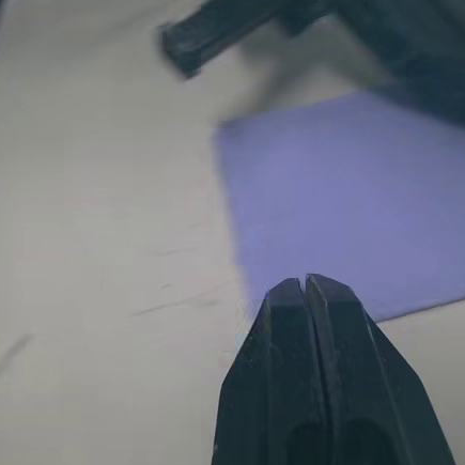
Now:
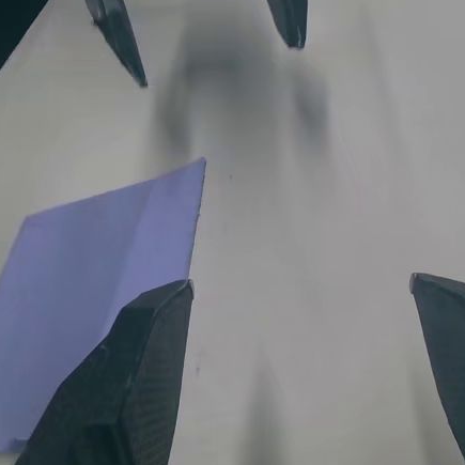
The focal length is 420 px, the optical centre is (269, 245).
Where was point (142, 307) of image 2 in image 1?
on the gripper
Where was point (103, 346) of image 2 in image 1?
on the gripper
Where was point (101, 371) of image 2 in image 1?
on the gripper
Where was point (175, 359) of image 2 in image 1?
on the gripper
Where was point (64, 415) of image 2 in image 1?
on the gripper
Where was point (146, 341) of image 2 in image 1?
on the gripper
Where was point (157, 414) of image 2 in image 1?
on the gripper
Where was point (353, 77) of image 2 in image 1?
out of view
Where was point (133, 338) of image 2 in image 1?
on the gripper
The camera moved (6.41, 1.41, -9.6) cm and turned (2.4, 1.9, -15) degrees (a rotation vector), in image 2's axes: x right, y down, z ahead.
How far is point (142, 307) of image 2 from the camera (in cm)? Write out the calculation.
Same point in image 1: it moves with the camera, so can't triangulate
Depth ≈ 7.9 cm
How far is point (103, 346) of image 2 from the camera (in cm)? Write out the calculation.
Same point in image 1: it moves with the camera, so can't triangulate
Depth ≈ 7.0 cm
